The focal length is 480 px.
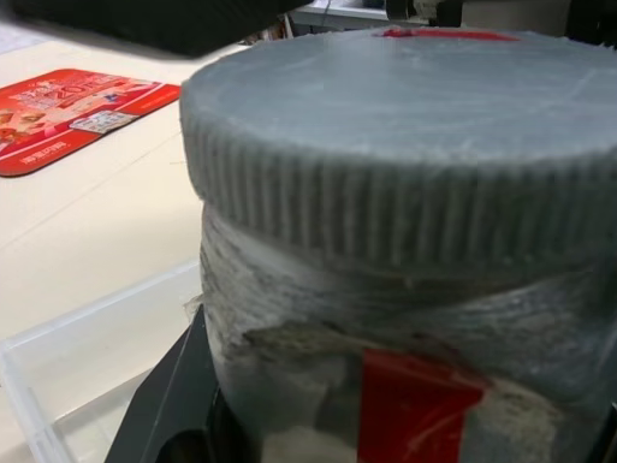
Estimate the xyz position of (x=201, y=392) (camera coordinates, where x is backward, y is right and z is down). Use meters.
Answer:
(-0.063, -0.014, 0.022)

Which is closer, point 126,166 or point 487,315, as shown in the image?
point 487,315

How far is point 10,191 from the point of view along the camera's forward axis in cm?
37.3

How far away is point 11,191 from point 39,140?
0.099 meters

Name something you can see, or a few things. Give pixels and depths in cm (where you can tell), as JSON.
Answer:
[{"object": "jar", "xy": [420, 397]}, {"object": "box", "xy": [83, 384], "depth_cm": 21.9}]

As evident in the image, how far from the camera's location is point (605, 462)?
5.9 centimetres

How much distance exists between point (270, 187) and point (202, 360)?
3.3 cm

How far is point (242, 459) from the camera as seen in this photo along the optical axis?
66 mm

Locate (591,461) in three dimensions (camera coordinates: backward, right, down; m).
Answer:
(-0.060, 0.038, 0.031)

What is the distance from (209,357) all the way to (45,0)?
0.053 metres

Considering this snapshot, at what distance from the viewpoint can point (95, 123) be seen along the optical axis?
0.490m

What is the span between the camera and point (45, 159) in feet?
1.374

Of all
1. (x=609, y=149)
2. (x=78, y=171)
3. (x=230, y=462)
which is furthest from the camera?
(x=78, y=171)

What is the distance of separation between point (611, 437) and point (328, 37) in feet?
0.223

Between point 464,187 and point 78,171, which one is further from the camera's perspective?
point 78,171

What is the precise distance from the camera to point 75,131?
18.55 inches

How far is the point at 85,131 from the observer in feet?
1.547

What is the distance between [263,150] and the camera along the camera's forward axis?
0.151 feet
